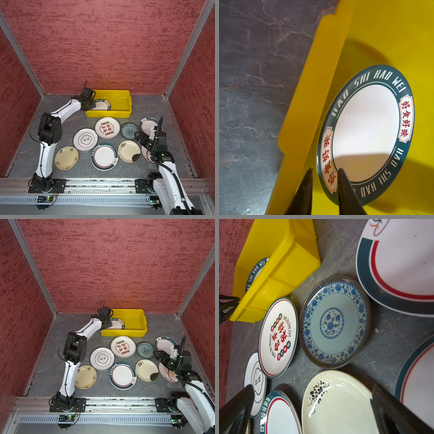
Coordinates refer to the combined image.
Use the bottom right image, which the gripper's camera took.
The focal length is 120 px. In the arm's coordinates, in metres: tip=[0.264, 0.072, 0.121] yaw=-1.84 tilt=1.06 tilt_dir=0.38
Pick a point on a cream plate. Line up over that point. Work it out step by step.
Cream plate: at (336, 405)
Where the gripper would land: (362, 380)
Offset right in the image ≈ -0.051 m
Offset up in the image ≈ -0.037 m
Image right, in the arm's axes = (cos(yaw), sin(yaw)) = (cos(-1.84), sin(-1.84)) = (-0.266, -0.964)
Image up, in the arm's axes = (-sin(yaw), cos(yaw)) = (0.964, -0.266)
Move = offset right · image right + offset up · image up = -0.051 · (-0.266, -0.964) + (-0.037) · (0.964, -0.266) = (-0.022, 0.059) m
Goal = tip + move = (0.264, 0.072) + (-0.022, 0.059) = (0.242, 0.131) m
Length of the move = √((-0.022)² + 0.059²) = 0.063 m
Lined up to begin with (within 0.02 m)? 0.063 ≥ 0.02, so no
